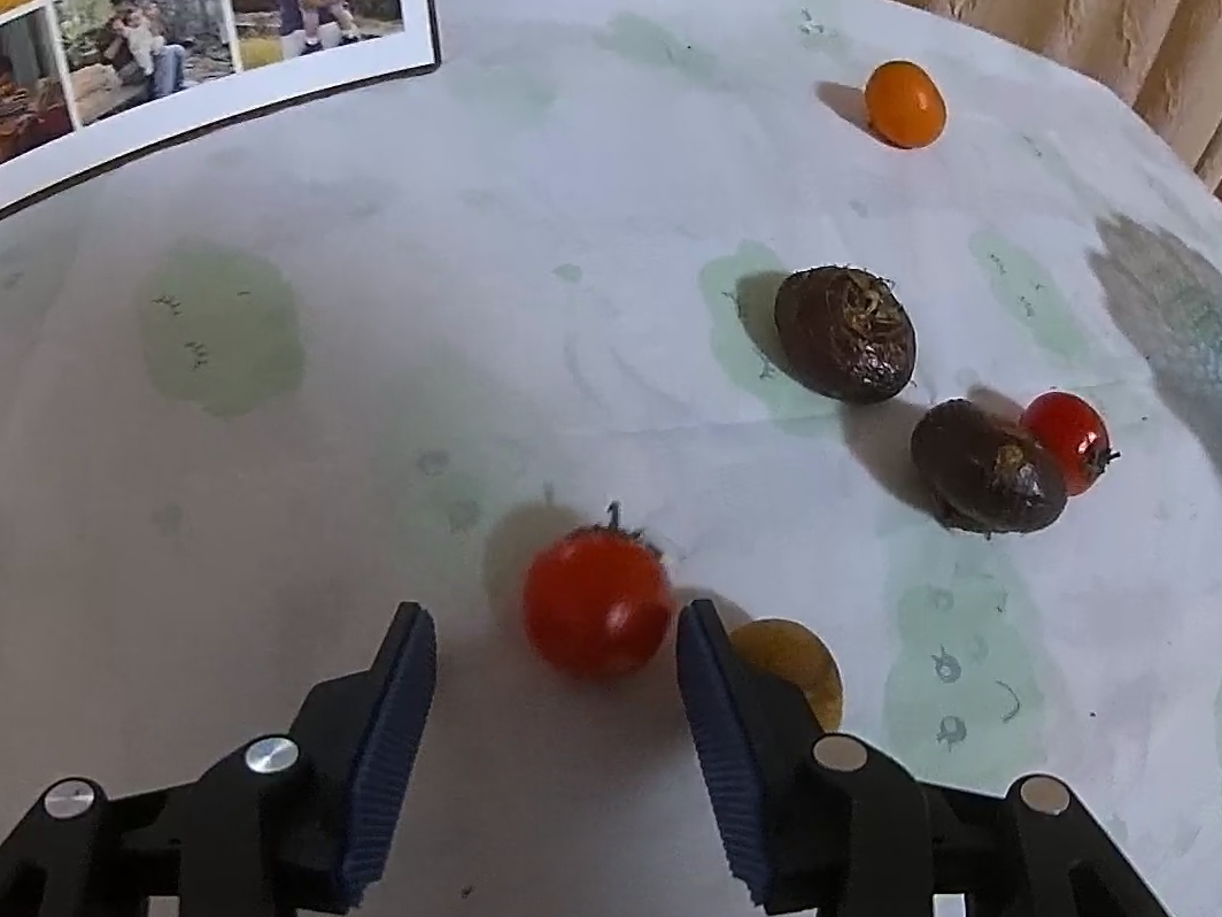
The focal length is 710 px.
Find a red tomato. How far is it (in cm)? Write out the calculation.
Position in the image: (596, 602)
Endpoints: (530, 648), (664, 563)
Span in the image = √((664 − 530)² + (648 − 563)²) = 159 px
Actual span ≈ 2.8 cm
Distance from the camera = focal length × actual span ÷ span in the image = 710 × 2.8 ÷ 159 = 12.5 cm
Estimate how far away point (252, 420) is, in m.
0.154
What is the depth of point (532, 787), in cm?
11.4
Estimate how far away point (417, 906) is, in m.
0.099
